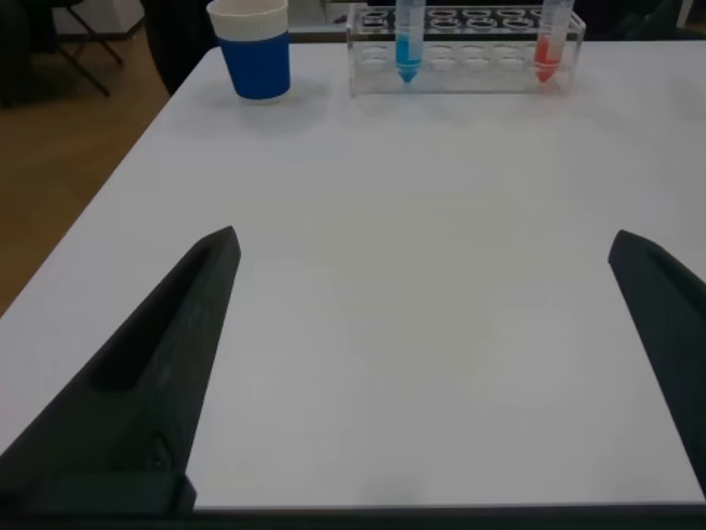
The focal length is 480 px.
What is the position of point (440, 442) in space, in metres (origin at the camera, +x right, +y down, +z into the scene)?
(0.043, 0.087, 0.231)

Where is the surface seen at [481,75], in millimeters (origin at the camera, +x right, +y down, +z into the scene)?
(137, -201, 495)

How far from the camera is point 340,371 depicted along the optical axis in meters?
0.26

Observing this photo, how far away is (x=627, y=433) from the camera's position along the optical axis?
0.23 m

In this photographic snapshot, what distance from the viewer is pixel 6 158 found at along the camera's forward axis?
1.89 metres

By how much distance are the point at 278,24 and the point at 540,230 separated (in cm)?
31.2

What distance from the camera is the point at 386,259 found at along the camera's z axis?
0.33 meters

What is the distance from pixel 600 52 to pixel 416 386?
54.1cm

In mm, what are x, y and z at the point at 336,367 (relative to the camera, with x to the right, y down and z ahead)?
(-9, 57, 265)

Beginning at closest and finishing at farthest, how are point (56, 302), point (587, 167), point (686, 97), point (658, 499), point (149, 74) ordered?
1. point (658, 499)
2. point (56, 302)
3. point (587, 167)
4. point (686, 97)
5. point (149, 74)

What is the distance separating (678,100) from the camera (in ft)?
1.55

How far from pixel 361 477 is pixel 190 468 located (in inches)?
3.22

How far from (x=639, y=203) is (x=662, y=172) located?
0.06m

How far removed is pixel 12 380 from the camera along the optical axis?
10.77 inches

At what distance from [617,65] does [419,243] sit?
409mm

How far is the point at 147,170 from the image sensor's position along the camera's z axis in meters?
0.42

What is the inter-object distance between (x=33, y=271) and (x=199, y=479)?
4.782 feet

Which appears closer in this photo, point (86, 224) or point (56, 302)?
point (56, 302)

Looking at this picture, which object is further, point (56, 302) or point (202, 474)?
point (56, 302)

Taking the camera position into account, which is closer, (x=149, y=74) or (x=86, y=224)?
(x=86, y=224)

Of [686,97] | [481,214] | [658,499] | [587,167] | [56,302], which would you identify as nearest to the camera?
[658,499]

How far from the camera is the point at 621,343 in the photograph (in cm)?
26.4

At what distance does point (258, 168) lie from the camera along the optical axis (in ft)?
1.36
